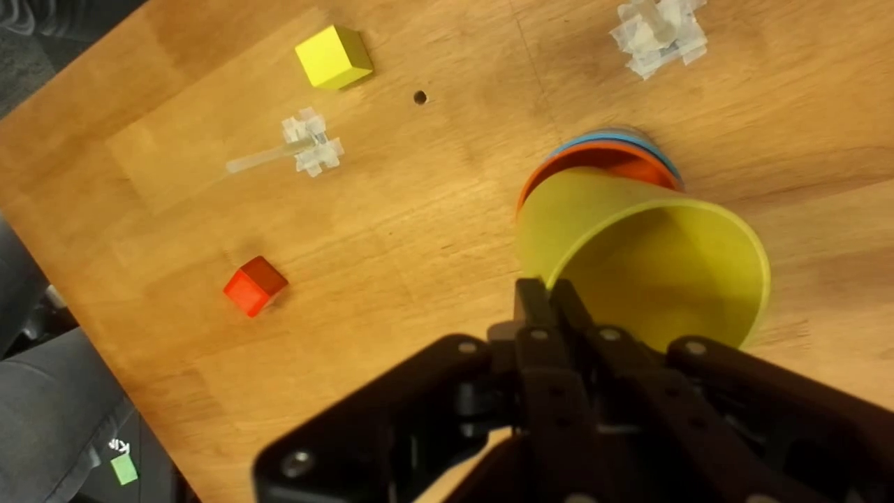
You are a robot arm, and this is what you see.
farther from viewpoint the red block vs the yellow cup: the red block
the yellow cup seen at (663, 279) to the red block seen at (256, 286) straight line: 34.3cm
the red block real width: 4.7cm
